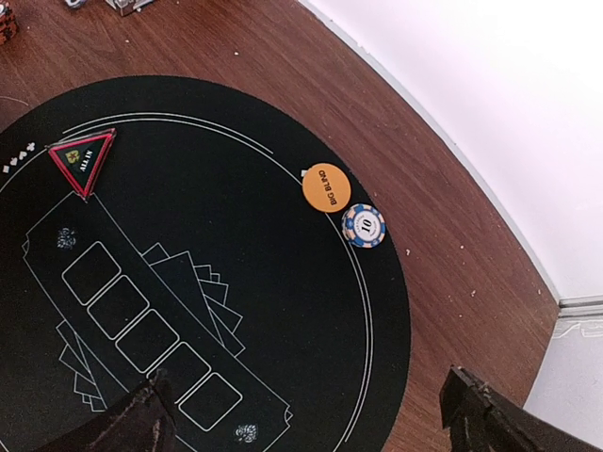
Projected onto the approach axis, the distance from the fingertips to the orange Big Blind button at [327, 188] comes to 22.5 cm.
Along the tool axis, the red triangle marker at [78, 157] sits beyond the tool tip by 16.5 cm.
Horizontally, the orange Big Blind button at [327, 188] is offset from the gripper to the right.
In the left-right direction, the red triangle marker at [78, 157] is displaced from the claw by 19.9 cm left.
